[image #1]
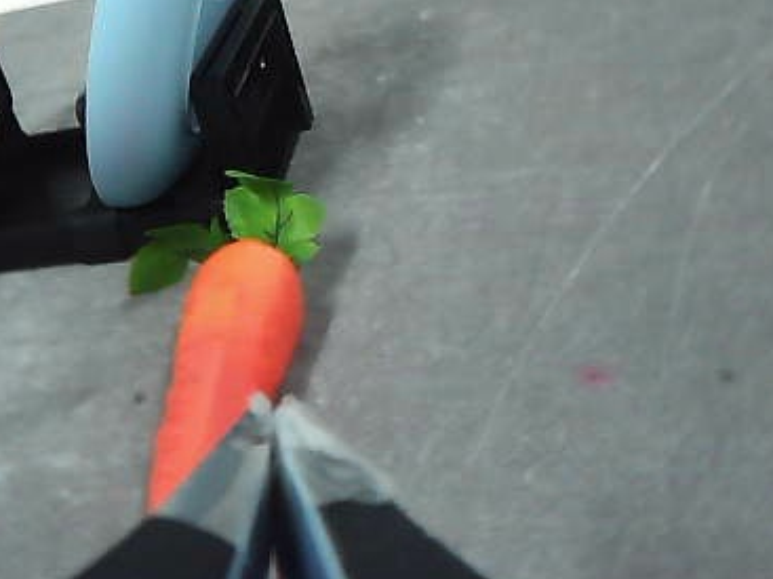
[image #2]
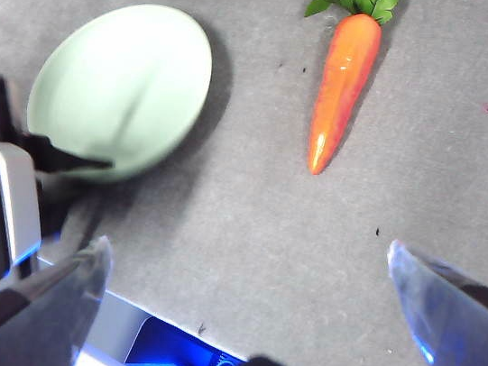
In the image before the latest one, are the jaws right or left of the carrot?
right

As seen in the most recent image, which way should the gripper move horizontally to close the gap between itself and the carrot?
right

